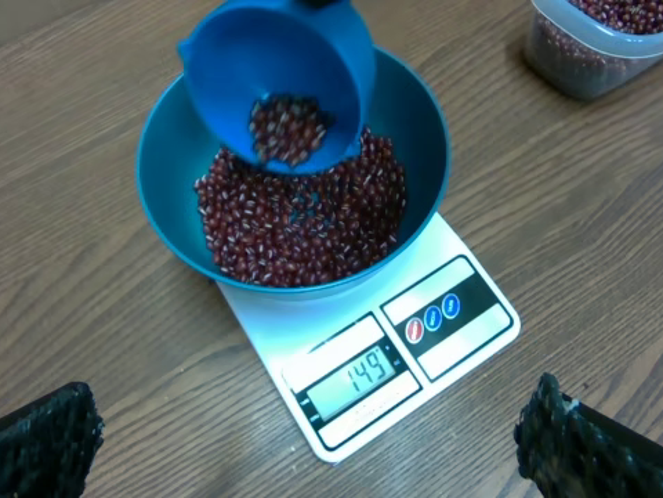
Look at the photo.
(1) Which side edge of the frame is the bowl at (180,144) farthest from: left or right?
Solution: right
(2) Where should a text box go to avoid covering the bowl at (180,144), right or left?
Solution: right
